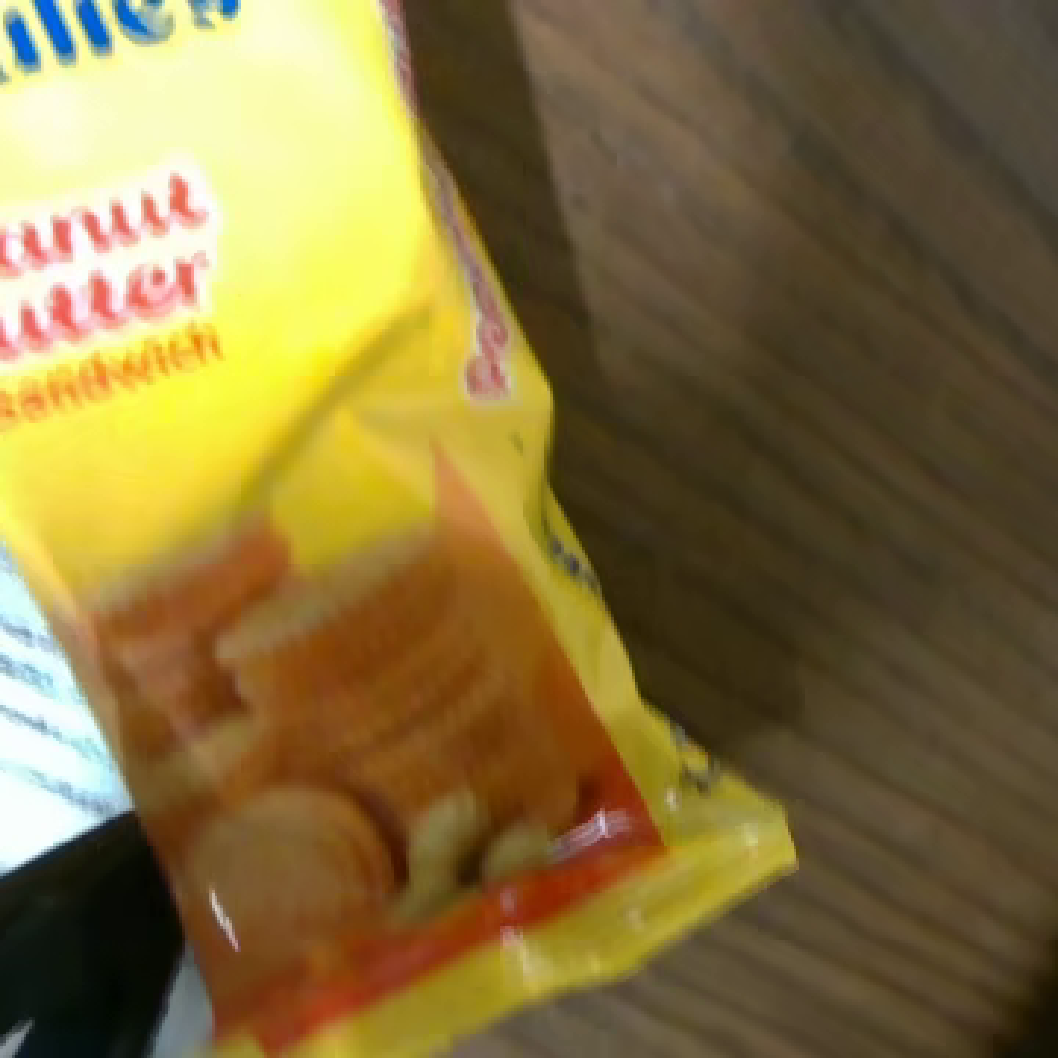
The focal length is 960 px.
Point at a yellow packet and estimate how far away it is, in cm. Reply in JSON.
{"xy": [104, 201], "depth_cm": 6.5}
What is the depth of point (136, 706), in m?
0.07
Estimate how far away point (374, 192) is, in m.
0.07
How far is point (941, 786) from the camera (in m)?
0.13
